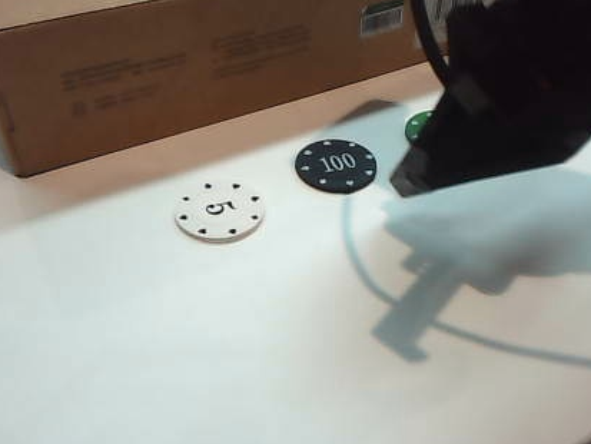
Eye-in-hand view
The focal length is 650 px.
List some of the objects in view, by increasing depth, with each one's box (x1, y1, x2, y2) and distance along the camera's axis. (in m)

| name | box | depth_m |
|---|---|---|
| white poker chip | [175, 182, 265, 243] | 0.277 |
| black poker chip | [295, 139, 376, 193] | 0.305 |

